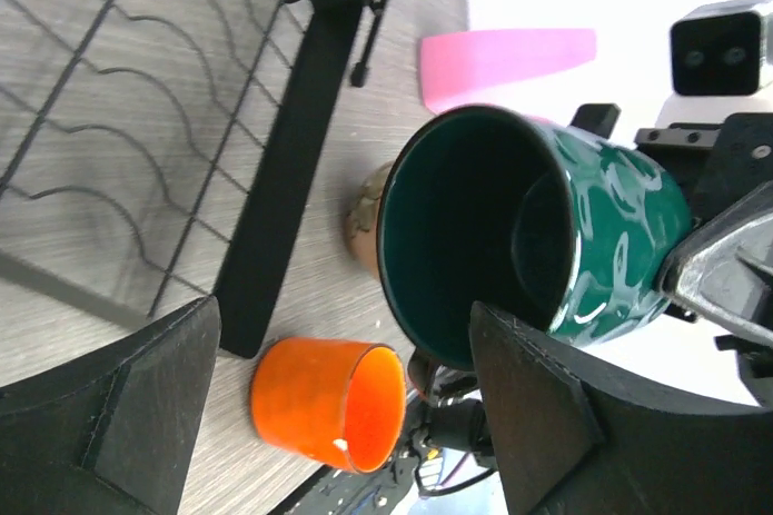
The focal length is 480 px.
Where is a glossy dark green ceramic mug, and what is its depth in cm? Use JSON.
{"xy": [536, 219], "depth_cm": 20.5}
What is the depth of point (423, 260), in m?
0.19
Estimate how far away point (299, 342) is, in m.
0.36
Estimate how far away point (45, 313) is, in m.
0.23
